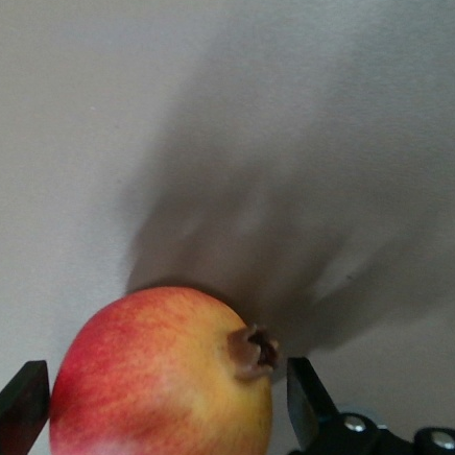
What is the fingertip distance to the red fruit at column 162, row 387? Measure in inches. 1.8 inches
